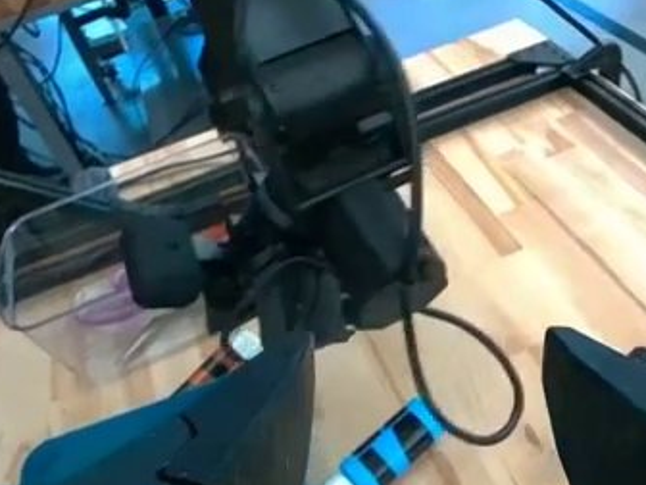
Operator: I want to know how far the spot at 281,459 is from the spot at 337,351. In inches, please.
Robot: Approximately 18.0 inches.
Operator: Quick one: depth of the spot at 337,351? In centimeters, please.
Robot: Approximately 53.3 centimeters.
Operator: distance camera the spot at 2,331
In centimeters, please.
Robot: Approximately 65.0 centimeters.
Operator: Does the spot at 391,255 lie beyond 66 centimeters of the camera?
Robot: No.
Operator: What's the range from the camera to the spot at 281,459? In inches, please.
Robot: Approximately 3.2 inches.
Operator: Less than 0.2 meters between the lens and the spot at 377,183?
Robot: No.
